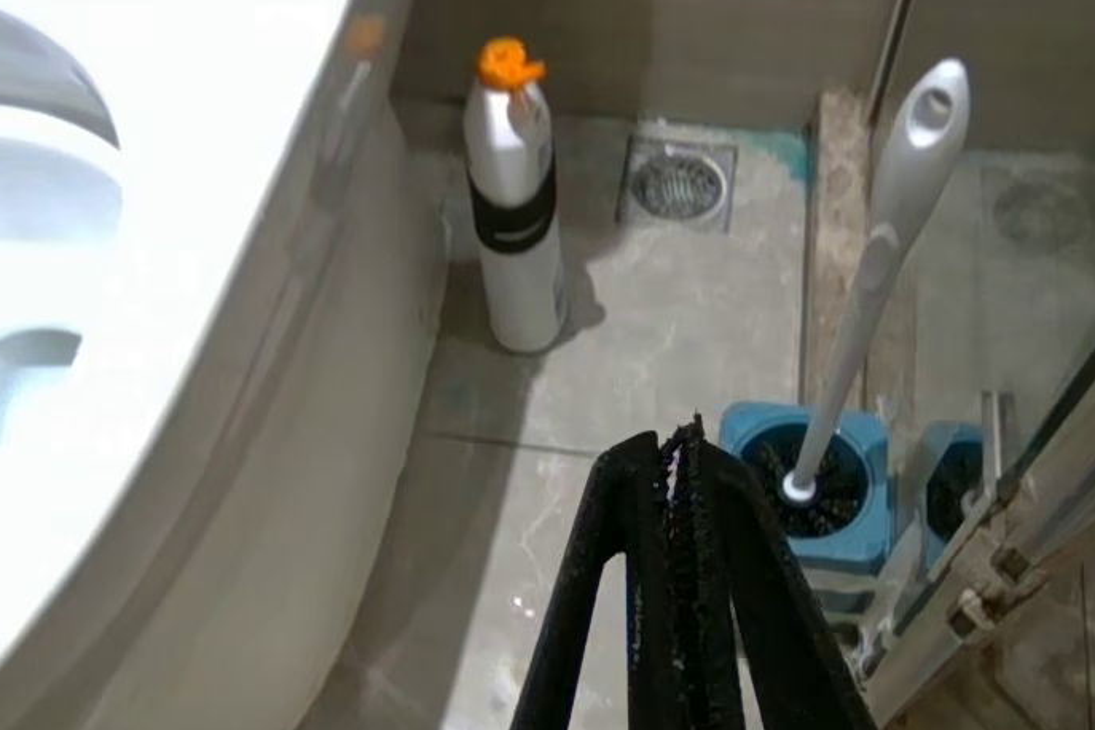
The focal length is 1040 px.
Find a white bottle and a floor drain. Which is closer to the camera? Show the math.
White bottle: pixel (507, 121), depth ≈ 62.8 cm
Floor drain: pixel (678, 172), depth ≈ 90.9 cm
Comparison: 62.8 < 90.9
Closer to the camera: white bottle
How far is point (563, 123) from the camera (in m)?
0.94
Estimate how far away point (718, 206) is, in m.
0.89
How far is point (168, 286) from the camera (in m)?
0.38
